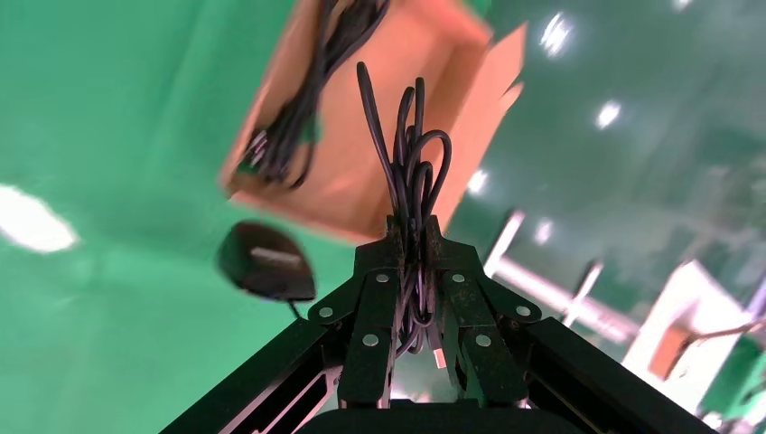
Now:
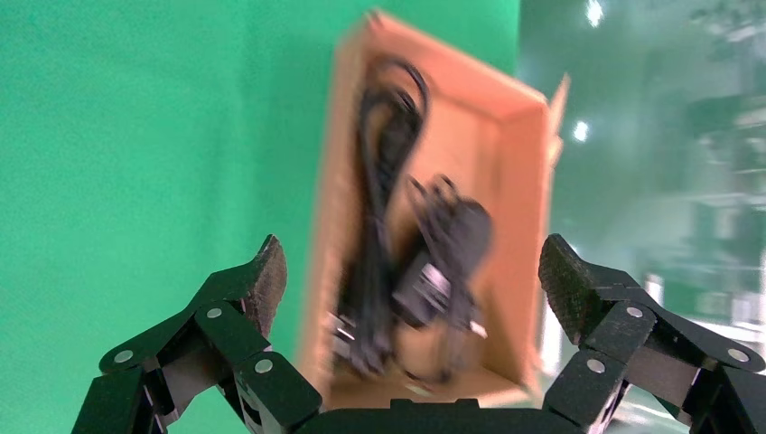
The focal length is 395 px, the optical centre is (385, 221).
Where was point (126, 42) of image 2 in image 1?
out of view
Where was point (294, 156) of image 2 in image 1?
out of view
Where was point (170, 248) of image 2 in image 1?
[149, 18]
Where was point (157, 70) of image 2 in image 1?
out of view
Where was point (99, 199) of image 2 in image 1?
out of view
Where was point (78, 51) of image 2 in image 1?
out of view
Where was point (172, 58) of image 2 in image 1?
out of view
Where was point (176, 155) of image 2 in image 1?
out of view
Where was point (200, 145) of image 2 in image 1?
out of view
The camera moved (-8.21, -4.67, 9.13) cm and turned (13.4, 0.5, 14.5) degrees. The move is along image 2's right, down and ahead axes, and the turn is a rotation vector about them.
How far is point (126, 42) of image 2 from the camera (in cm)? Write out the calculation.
Match in image 1: out of view, so can't triangulate
Depth: about 21.2 cm
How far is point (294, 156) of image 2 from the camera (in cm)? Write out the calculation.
Match in image 1: out of view, so can't triangulate
Depth: about 26.8 cm
